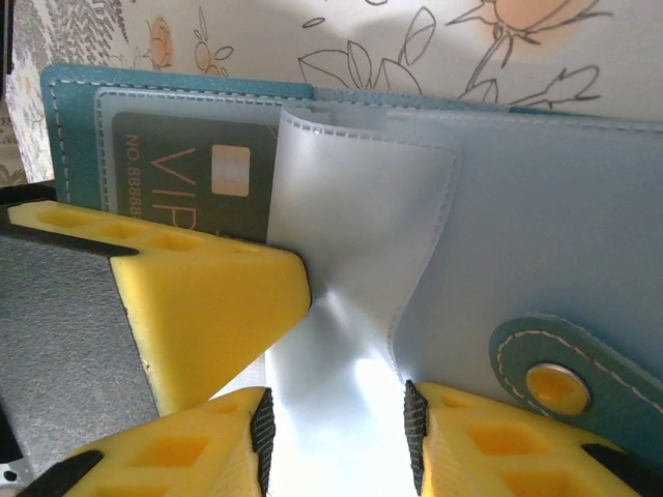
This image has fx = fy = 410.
the spot at (465, 249) to the spot at (108, 156) dist (centimeters): 8.0
viewer distance to the spot at (507, 391) (centimeters): 7.6
spatial distance the spot at (377, 442) to the spot at (478, 147) (centimeters): 7.7
depth reading for the spot at (108, 156) (centimeters): 9.1
